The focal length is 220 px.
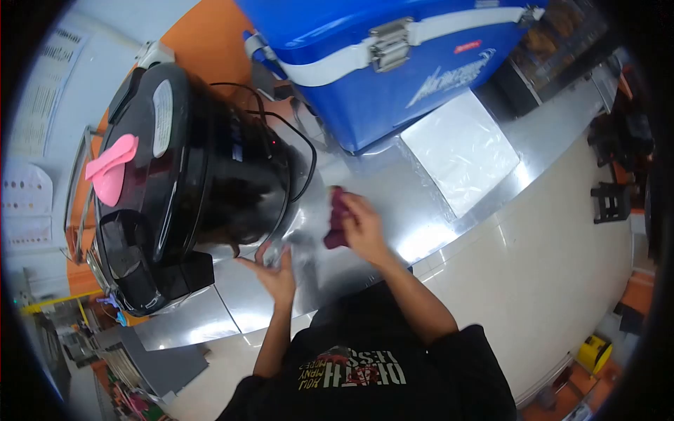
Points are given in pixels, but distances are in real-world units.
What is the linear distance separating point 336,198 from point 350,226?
2.41 inches

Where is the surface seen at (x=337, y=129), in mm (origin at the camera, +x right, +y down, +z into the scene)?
(6, -201, 517)

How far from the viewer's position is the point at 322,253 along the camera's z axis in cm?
55.9

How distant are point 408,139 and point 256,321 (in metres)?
0.69

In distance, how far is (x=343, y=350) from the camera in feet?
0.86

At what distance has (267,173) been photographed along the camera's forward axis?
0.51 m

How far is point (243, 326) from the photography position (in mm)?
606

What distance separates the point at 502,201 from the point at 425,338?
38.8 cm

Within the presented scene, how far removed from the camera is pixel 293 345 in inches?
19.24

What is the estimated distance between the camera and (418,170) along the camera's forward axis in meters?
0.47

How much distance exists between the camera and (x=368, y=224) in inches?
15.22

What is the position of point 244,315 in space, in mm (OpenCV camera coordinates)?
(-301, 355, 615)

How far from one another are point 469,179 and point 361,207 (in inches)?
11.53

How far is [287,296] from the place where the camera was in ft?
1.30

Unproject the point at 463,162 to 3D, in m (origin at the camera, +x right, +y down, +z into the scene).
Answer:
(0.313, -0.115, 0.449)

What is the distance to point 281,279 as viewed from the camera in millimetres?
401
